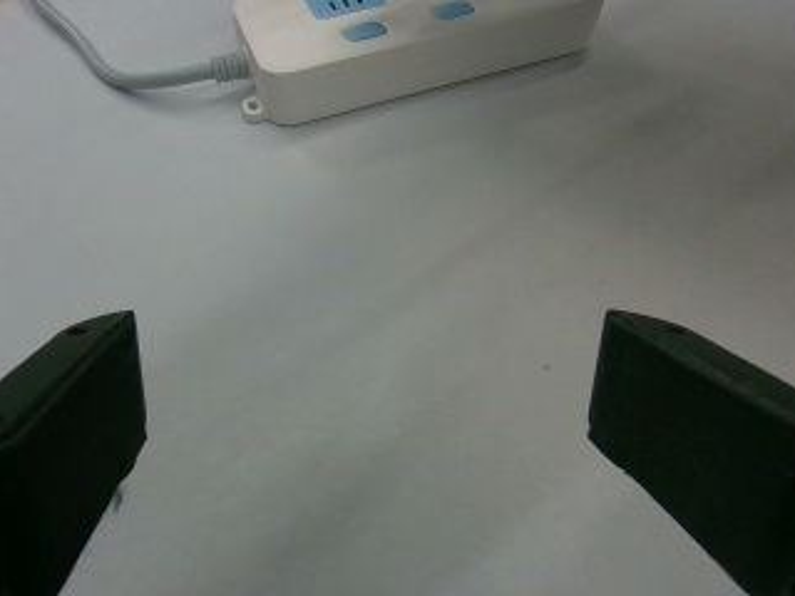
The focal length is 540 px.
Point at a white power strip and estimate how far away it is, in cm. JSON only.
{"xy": [346, 55], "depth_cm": 22.6}
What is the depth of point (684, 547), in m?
0.141
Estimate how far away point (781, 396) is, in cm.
6.7
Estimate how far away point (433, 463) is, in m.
0.157
